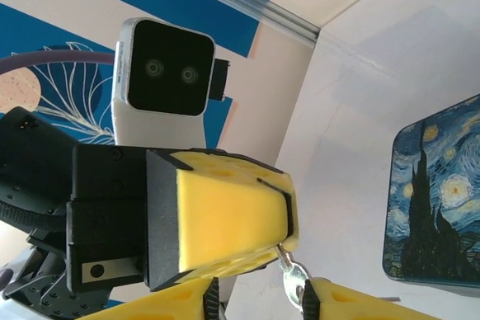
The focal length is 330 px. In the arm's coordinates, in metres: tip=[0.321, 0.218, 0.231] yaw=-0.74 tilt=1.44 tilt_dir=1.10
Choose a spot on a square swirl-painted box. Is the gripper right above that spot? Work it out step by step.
Square swirl-painted box: pixel (457, 210)
Going straight down, the gripper lands: right of the picture
Offset right in the picture ~ -0.006 m
Offset up in the picture ~ 0.092 m
Picture right, in the arm's axes = (cos(yaw), sin(yaw)) = (cos(-0.74), sin(-0.74)) = (0.738, -0.674)
Picture up, in the arm's axes = (-sin(yaw), cos(yaw)) = (0.674, 0.738)
Move = offset right * picture right + offset up * picture up = -0.006 * (0.738, -0.674) + 0.092 * (0.674, 0.738) = (0.058, 0.072) m
Goal = tip + move = (0.321, 0.218) + (0.058, 0.072) = (0.379, 0.290) m
Length of the move = sqrt(0.058**2 + 0.072**2) = 0.092 m
Lined up (within 0.02 m)? 0.092 >= 0.02, so no
